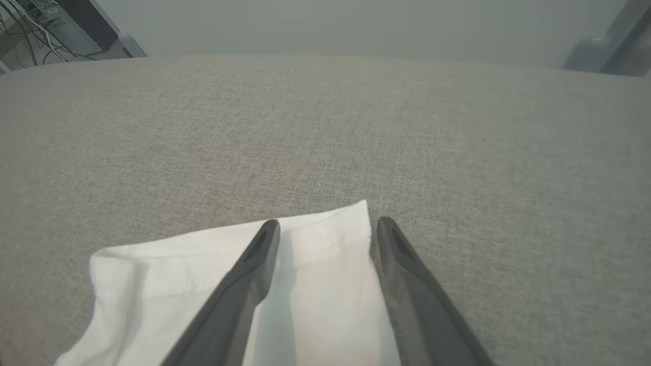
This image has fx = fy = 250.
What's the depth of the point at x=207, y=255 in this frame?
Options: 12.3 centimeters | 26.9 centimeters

12.3 centimeters

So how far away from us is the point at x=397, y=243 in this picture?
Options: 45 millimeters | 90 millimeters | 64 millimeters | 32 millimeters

90 millimeters

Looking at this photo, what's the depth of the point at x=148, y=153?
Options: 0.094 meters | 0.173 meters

0.173 meters

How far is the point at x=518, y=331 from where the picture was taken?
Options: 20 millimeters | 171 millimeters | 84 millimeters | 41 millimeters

84 millimeters

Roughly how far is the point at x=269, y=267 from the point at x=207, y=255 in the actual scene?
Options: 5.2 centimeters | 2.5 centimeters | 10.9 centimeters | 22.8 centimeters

5.2 centimeters

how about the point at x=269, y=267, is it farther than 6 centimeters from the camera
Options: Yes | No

Yes

